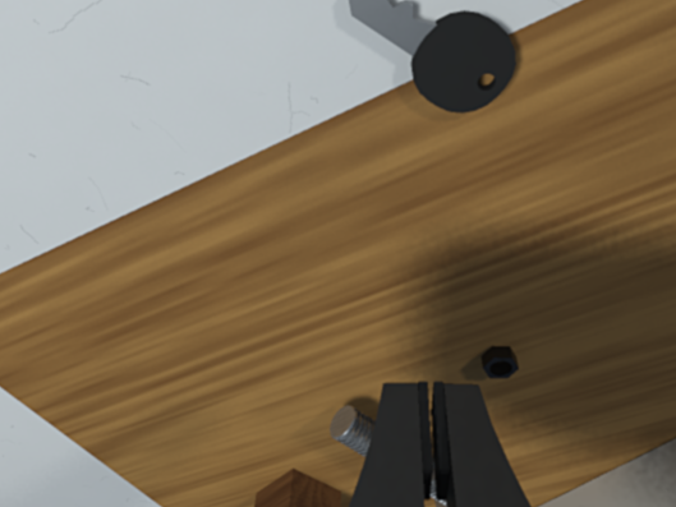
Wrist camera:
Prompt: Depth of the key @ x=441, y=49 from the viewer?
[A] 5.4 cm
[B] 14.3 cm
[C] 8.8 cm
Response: B

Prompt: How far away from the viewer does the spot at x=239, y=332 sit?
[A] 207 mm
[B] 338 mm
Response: A

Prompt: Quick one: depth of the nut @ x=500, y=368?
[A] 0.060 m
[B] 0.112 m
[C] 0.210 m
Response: C

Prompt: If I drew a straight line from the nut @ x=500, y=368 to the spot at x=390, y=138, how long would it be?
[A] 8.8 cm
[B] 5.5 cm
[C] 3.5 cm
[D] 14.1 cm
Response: A

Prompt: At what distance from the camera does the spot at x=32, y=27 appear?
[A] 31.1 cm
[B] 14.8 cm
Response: B

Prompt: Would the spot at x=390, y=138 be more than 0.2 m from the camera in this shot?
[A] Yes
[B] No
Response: B

